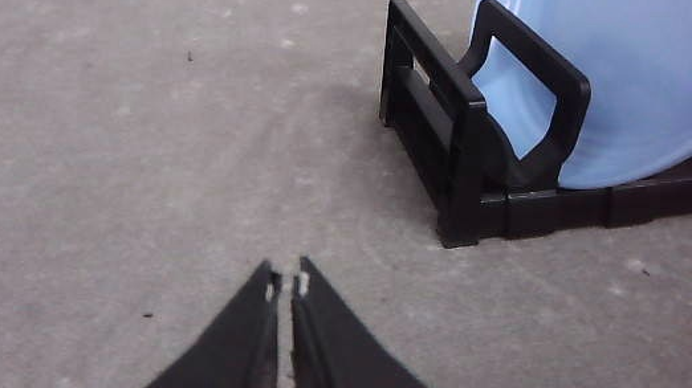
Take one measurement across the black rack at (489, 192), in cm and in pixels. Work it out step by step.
Physical span ≈ 10.5 cm
Edges: (521, 22), (547, 232)
Span in pixels = sqrt((547 - 521)^2 + (232 - 22)^2) = 212 px
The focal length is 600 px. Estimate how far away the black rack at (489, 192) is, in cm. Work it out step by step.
Distance from the camera = focal length * physical span / span in pixels = 600 * 10.5 / 212 = 29.7 cm
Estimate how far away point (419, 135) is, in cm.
32.4
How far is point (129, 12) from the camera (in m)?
0.55
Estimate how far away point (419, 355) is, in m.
0.24
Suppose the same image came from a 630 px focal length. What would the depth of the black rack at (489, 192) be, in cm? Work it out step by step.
Distance from the camera = focal length * physical span / span in pixels = 630 * 10.5 / 212 = 31.2 cm
